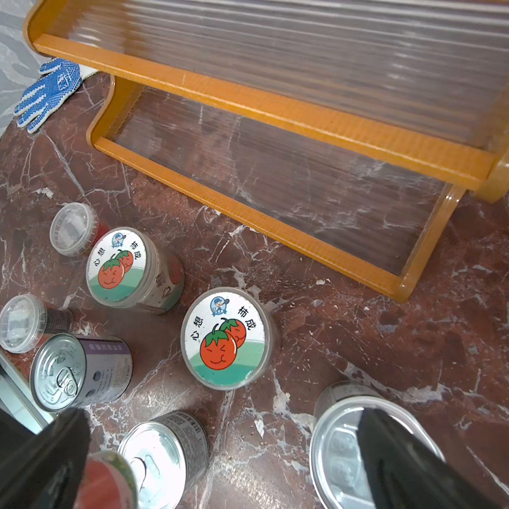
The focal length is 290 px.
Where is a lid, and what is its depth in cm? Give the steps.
Location: (23, 317)
Opposite edges: (6, 349), (36, 298)
Size in the image = sqrt((36 - 6)^2 + (349 - 298)^2) = 59 px
True size ≈ 7.2 cm
Distance from the camera = focal length * true size / size in the image = 290 * 7.2 / 59 = 35.4 cm
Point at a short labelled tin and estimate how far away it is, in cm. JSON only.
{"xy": [82, 368], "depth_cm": 29.8}
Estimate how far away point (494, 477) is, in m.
0.238
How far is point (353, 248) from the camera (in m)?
0.321
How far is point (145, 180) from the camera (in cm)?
44.5
